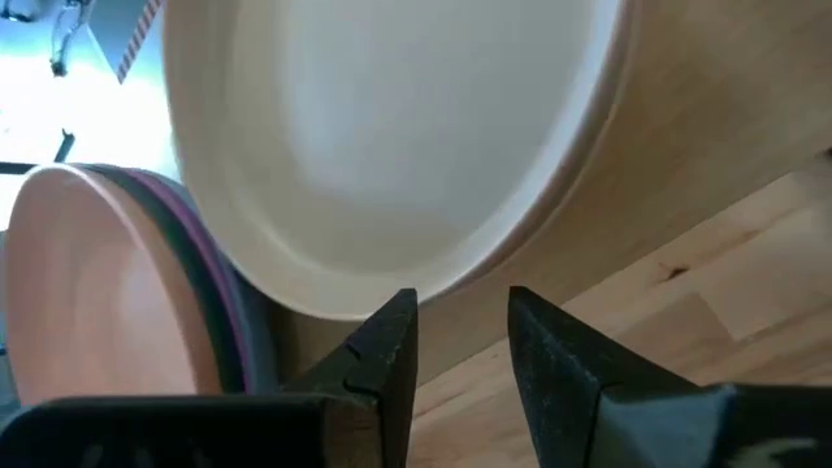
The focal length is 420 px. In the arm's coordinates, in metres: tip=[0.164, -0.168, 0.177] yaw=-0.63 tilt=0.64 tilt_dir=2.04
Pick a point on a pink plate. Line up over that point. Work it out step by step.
Pink plate: pixel (91, 286)
Where the gripper would land: (528, 277)
Gap right in the picture ≈ -0.238 m
Gap up in the picture ≈ -0.022 m
Picture right, in the arm's axes = (cos(yaw), sin(yaw)) = (cos(-0.63), sin(-0.63)) = (0.808, -0.589)
Picture up, in the arm's axes = (-sin(yaw), cos(yaw)) = (0.589, 0.808)
Move = gap right * picture right + gap up * picture up = -0.238 * (0.808, -0.589) + (-0.022) * (0.589, 0.808) = (-0.205, 0.122) m
Target = tip + move = (0.164, -0.168) + (-0.205, 0.122) = (-0.041, -0.046) m
Length of the move = sqrt((-0.205)^2 + 0.122^2) = 0.239 m
Lined up already (within 0.02 m)? 0.239 >= 0.02, so no
